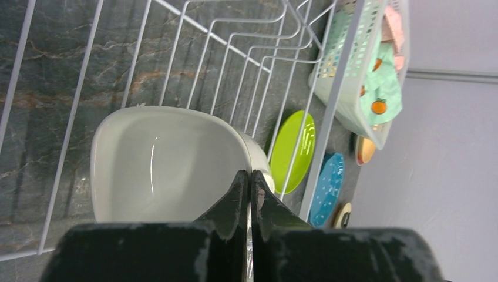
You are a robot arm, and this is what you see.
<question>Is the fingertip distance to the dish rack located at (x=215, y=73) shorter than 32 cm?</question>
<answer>yes</answer>
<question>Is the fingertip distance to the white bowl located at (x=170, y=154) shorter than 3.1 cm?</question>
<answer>no</answer>
